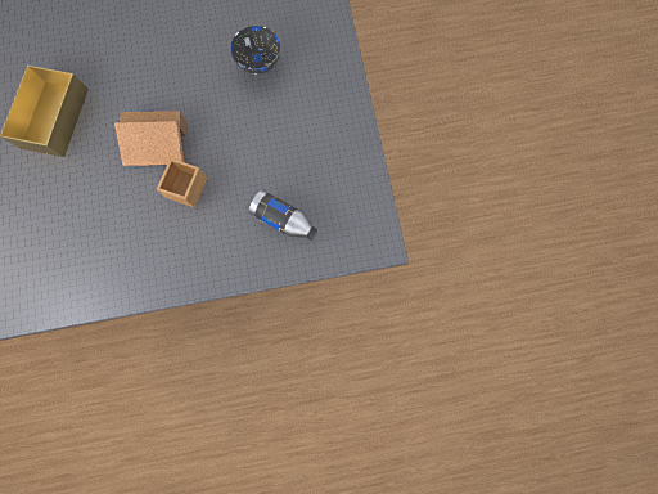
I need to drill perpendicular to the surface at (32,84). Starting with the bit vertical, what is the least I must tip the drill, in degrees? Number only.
90
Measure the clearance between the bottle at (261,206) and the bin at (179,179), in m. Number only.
0.14
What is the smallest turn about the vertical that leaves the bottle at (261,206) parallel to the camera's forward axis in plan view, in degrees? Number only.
58
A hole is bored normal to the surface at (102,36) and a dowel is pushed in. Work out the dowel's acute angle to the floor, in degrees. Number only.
90
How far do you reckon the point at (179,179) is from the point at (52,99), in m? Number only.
0.39
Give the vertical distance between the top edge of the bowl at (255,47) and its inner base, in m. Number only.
0.05
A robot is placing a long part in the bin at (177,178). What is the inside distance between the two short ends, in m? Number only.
0.07
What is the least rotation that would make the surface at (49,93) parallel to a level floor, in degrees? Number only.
1
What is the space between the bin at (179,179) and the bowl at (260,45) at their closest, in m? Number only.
0.26
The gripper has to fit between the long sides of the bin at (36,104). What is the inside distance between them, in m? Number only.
0.11
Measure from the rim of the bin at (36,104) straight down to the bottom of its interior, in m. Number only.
0.06
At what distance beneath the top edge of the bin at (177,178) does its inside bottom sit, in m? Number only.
0.06
